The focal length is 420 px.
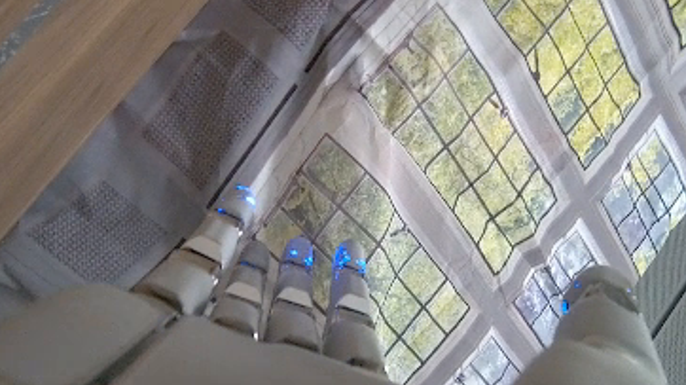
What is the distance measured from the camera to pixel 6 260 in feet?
1.645

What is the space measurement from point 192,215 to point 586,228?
0.634m

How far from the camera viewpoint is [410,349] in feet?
2.013

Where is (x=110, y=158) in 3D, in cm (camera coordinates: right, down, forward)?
(-29.8, -3.8, 54.6)

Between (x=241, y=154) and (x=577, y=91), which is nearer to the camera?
(x=241, y=154)

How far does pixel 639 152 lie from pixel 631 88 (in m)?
0.103

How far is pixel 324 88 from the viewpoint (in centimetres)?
55.7

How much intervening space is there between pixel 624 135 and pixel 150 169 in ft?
2.453

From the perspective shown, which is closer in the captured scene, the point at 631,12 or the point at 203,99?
the point at 203,99

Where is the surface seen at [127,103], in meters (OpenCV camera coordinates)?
(-0.273, -0.102, 0.549)

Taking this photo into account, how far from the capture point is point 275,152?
565mm

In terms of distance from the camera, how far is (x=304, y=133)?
0.559 meters

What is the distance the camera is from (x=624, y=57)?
2.344 feet

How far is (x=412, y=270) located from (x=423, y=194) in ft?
0.333

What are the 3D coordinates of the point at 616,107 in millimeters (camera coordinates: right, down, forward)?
(450, -126, 716)

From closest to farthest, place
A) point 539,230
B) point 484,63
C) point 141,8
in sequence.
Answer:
point 141,8, point 484,63, point 539,230

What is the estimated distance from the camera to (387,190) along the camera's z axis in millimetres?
557

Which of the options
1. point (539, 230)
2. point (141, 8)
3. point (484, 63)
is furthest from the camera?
point (539, 230)

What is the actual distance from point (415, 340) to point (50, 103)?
1.699 ft

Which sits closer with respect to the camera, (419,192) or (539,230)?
(419,192)

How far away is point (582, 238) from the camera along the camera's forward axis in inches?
28.13

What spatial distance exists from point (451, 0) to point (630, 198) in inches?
18.03

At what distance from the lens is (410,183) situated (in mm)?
579
